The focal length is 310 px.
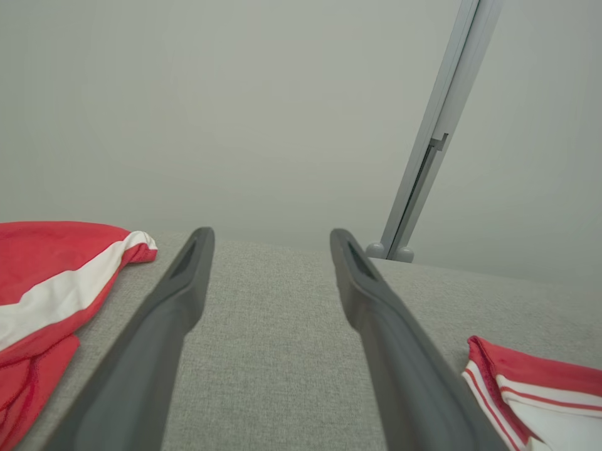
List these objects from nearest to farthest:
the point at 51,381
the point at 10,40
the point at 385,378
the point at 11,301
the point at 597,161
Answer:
1. the point at 385,378
2. the point at 51,381
3. the point at 11,301
4. the point at 10,40
5. the point at 597,161

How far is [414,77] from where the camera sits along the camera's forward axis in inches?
22.42

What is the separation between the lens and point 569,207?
2.269 ft

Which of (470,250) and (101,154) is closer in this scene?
(101,154)

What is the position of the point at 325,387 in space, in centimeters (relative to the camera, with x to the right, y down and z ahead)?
(1.7, 11.3, 21.7)

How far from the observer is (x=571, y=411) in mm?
230

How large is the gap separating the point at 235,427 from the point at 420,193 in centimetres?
60.5

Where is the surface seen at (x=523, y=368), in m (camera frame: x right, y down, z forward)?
(0.171, 0.110, 0.243)

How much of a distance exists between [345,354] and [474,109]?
56.0cm

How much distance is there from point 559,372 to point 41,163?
0.877 metres

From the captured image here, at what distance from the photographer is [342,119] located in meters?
0.598

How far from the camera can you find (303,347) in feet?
0.803

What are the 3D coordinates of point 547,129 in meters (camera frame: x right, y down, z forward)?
(0.486, -0.189, 0.615)

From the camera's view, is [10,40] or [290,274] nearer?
[290,274]

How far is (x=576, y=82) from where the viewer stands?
0.575 metres

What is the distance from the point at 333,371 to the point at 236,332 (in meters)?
0.081

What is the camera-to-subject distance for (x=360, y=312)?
0.265ft

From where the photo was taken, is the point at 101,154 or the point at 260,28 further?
the point at 101,154

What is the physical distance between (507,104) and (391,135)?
222mm

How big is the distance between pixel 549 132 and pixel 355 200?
39.9 centimetres

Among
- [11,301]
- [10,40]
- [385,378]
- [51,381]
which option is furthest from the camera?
[10,40]

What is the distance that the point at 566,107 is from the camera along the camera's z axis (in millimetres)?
595

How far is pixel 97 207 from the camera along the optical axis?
65.9cm
